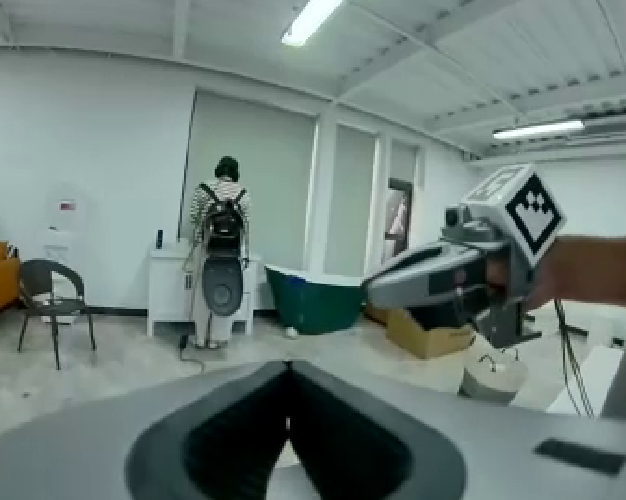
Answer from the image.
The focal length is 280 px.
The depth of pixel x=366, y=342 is 279.2cm.
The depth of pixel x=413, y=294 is 23.7cm.
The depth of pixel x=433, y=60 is 229.5cm.
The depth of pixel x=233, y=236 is 196.8cm.
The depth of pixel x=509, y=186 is 21.5cm.
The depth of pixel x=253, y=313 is 303.4cm.
